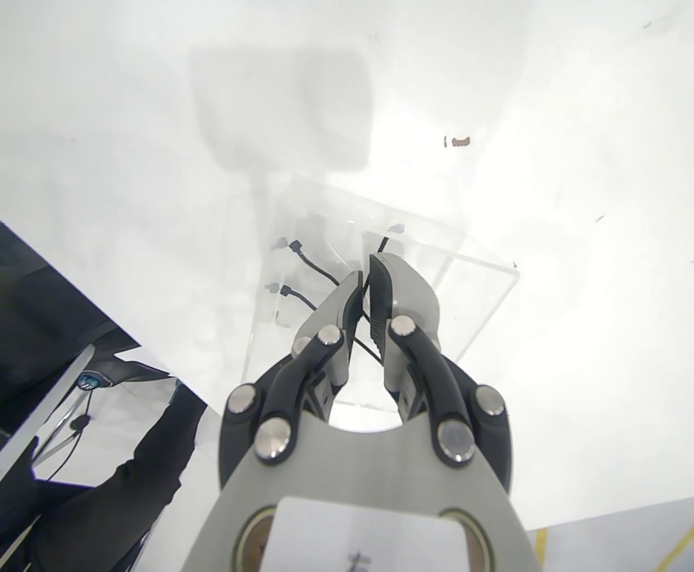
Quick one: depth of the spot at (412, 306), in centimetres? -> 9.3 centimetres
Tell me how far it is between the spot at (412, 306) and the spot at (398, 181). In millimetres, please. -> 60 millimetres
